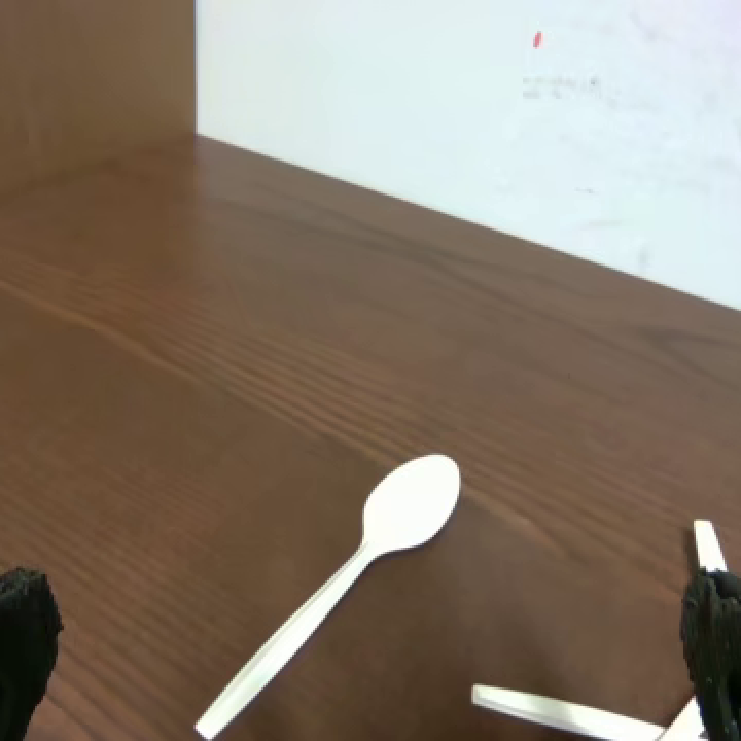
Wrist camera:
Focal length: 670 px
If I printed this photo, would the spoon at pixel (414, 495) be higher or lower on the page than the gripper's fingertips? Higher.
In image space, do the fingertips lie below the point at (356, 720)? No.
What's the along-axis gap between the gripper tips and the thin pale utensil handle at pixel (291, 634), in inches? 4.9 inches.
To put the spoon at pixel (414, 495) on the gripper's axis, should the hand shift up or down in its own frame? Down.
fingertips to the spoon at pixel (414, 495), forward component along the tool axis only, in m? 0.195 metres.
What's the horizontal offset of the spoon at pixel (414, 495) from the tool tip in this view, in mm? 25 millimetres to the right.
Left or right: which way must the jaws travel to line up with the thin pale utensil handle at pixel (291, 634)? Left.
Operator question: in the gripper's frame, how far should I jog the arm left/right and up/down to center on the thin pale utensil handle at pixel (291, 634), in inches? 1.1 inches to the left and 5.6 inches down.
